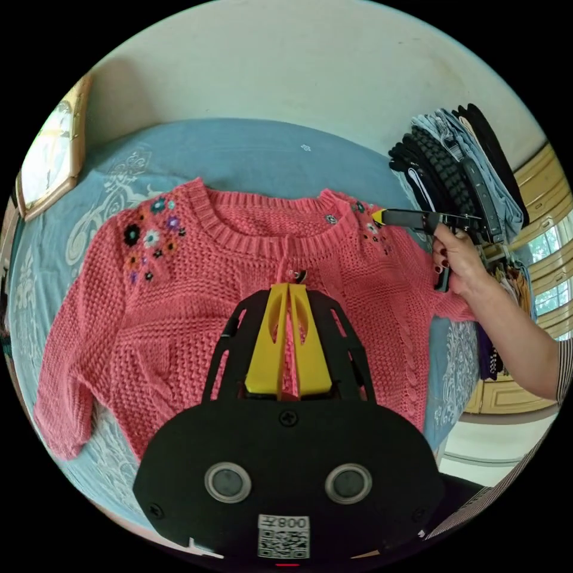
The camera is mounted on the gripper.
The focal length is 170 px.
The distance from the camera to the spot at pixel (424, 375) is 0.20 m.
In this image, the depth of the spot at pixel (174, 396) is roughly 0.12 m.
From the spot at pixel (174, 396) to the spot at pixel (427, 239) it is 0.54 m.
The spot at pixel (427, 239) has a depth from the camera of 0.32 m.
